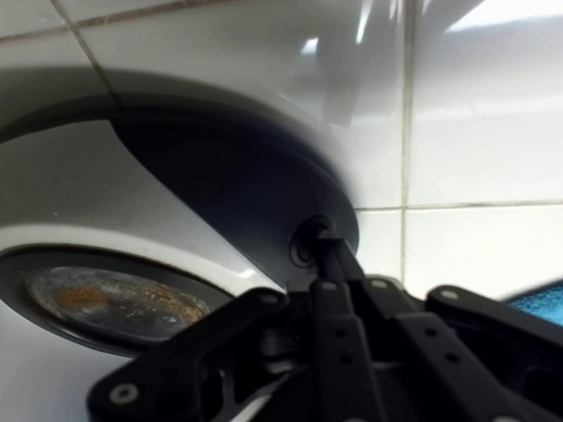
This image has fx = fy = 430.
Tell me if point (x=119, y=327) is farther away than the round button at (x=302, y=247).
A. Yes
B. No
A
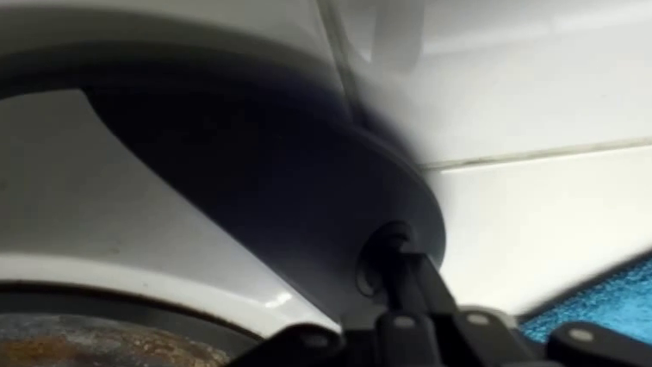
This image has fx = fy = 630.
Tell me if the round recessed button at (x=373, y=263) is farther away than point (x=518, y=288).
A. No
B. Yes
A
